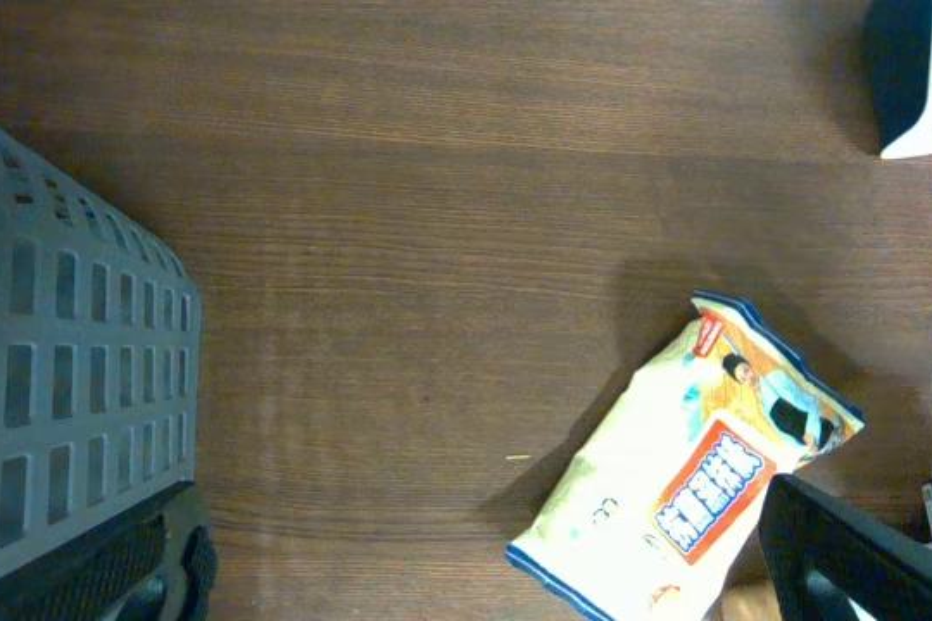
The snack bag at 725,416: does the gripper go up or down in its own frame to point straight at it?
down
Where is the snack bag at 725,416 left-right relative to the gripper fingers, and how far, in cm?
14.5 to the right
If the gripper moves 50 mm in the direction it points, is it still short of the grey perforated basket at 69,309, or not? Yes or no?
yes
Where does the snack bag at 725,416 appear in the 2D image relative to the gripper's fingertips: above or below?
above
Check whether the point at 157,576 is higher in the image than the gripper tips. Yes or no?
no
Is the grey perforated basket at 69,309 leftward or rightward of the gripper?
left
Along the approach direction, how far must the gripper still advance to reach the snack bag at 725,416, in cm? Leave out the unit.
20.9
